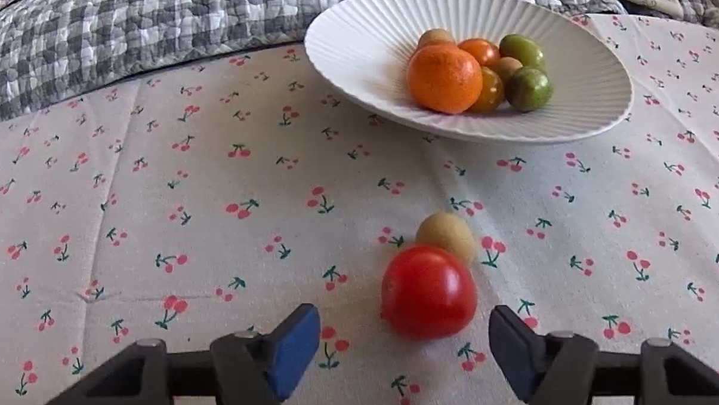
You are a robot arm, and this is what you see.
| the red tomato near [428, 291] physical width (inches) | 1.4 |
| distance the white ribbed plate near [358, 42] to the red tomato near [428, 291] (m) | 0.199 |
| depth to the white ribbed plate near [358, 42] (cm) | 29.1 |
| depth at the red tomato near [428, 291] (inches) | 6.4 |
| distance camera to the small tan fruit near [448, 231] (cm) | 19.1 |
